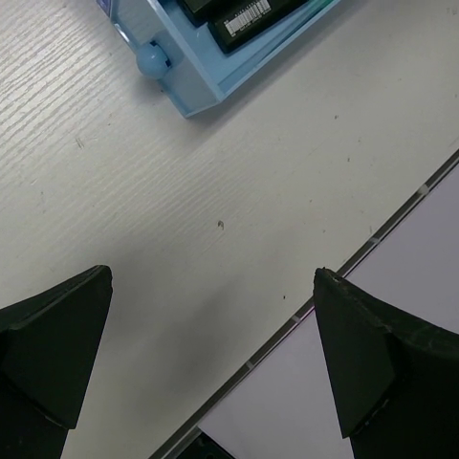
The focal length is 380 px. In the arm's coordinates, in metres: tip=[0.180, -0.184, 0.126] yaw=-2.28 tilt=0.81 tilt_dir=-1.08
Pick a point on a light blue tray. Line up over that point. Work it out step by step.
Light blue tray: pixel (179, 54)
Spot straight below the gripper: (157, 233)
Error right in the image ≈ 0.000 m
Error up in the image ≈ 0.097 m
Image right, in the arm's axes = (cos(yaw), sin(yaw)) = (cos(-2.28), sin(-2.28)) = (-0.651, -0.759)
Image up, in the arm's axes = (-sin(yaw), cos(yaw)) = (0.759, -0.651)
Move = error right * image right + error up * image up = 0.000 * (-0.651, -0.759) + 0.097 * (0.759, -0.651) = (0.074, -0.063) m
New position = tip + move = (0.180, -0.184) + (0.074, -0.063) = (0.254, -0.247) m
Length of the move = sqrt(0.074^2 + (-0.063)^2) = 0.097 m
Lined up to begin with (within 0.02 m)? 0.097 >= 0.02, so no
